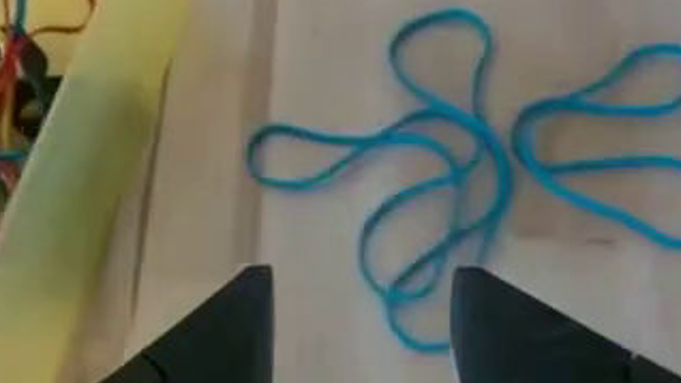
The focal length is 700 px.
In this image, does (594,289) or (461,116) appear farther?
(461,116)

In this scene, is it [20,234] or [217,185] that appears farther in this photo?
[217,185]

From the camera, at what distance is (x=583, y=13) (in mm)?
275

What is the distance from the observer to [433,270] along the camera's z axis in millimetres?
238

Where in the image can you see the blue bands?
(467, 170)

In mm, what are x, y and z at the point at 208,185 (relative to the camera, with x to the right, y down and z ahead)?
(-50, -2, 261)

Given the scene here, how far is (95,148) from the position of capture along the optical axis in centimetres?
23.2

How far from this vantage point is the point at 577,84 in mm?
262

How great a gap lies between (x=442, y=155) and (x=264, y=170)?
66mm

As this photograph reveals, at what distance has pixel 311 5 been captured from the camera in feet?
0.953

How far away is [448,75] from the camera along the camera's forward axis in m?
0.269

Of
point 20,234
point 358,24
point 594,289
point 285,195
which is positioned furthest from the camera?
point 358,24

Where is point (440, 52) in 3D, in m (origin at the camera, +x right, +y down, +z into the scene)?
(0.039, -0.055, 0.274)

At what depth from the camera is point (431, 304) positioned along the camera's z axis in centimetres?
23.4

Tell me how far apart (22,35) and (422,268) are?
172 mm

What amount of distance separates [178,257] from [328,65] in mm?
96

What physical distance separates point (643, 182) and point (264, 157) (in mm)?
135

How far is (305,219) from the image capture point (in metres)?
0.251
